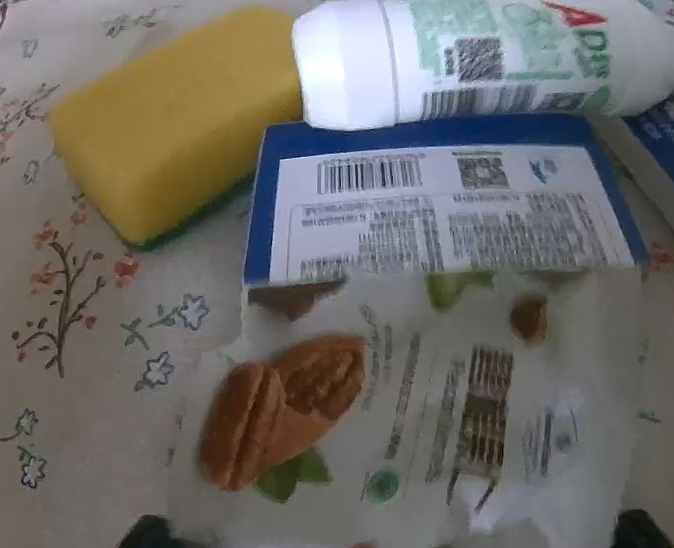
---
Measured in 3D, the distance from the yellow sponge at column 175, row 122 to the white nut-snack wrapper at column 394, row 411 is 3 inches.
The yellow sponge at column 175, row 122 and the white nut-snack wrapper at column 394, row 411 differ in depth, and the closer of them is the white nut-snack wrapper.
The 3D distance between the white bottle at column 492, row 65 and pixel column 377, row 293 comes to 2 inches.
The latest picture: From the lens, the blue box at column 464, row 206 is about 4 inches away.
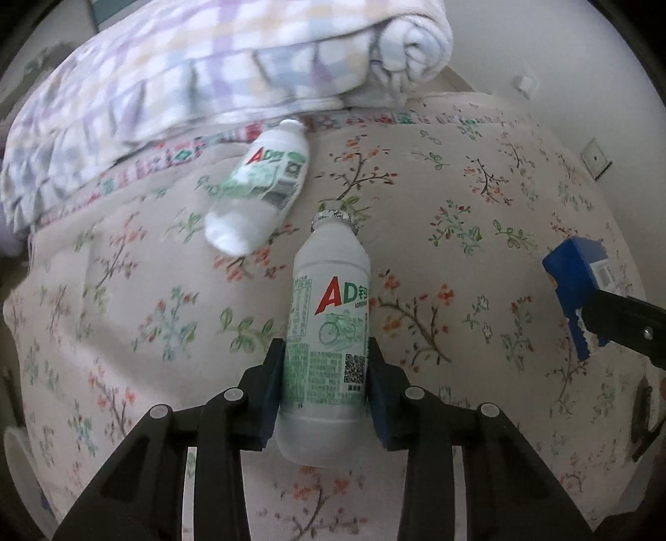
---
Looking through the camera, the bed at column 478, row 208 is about 7 inches away.
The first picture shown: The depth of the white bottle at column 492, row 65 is 4 inches.
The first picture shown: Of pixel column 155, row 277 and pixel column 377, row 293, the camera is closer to pixel column 377, row 293.
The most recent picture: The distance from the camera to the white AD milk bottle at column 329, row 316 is 4 inches.
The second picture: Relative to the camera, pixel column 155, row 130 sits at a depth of 6 inches.
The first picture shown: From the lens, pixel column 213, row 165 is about 5 inches away.
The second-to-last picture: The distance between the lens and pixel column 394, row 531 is 3 inches.
